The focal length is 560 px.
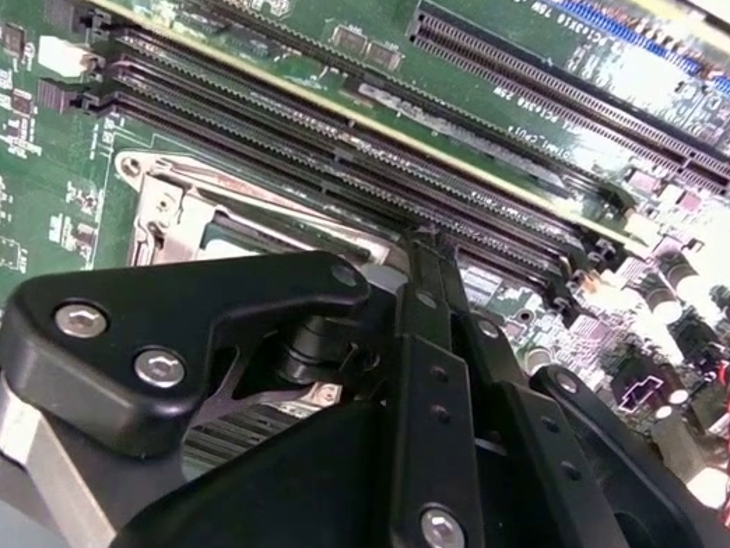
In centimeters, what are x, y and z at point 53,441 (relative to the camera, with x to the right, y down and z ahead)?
(-4.0, 2.1, 7.1)

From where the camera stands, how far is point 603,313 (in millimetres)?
170

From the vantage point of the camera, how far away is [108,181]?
0.165m

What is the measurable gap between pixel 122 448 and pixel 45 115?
0.401 feet

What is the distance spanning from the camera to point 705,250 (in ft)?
0.512

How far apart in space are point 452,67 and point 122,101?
8.5 centimetres

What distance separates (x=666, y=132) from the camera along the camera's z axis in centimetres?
13.3

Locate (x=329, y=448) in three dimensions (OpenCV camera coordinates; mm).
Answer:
(-5, 25, 78)

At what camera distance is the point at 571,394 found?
0.117m

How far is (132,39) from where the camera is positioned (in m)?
0.140

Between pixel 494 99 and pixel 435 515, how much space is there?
0.355 ft

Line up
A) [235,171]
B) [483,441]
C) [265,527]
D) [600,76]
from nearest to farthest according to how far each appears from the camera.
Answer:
1. [265,527]
2. [483,441]
3. [600,76]
4. [235,171]

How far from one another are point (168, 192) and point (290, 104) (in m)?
0.044

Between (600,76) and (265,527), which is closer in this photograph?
(265,527)

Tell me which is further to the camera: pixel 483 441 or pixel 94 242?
pixel 94 242

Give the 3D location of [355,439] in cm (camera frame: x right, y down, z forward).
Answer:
(-0.1, 2.5, 8.1)

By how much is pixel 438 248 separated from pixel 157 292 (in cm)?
8.6

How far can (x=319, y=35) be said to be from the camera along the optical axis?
0.138 meters

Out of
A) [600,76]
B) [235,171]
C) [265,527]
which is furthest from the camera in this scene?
[235,171]

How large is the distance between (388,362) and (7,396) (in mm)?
58

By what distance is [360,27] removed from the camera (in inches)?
5.35

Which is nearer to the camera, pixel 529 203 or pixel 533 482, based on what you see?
pixel 533 482

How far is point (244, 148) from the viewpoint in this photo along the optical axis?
0.150 metres
